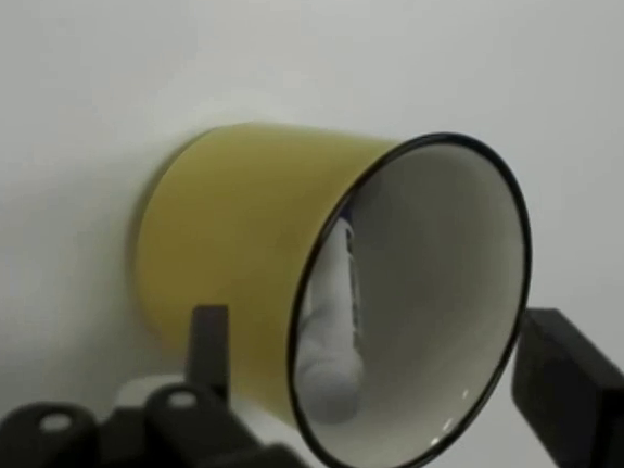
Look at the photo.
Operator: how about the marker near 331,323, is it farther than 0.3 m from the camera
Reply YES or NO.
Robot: NO.
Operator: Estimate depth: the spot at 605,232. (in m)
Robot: 0.454 m.
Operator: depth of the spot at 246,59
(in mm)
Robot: 263 mm.
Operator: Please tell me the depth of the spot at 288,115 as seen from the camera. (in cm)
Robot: 28.0 cm.
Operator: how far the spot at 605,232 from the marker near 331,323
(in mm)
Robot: 315 mm.
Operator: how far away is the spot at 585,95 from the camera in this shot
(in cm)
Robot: 40.7 cm.
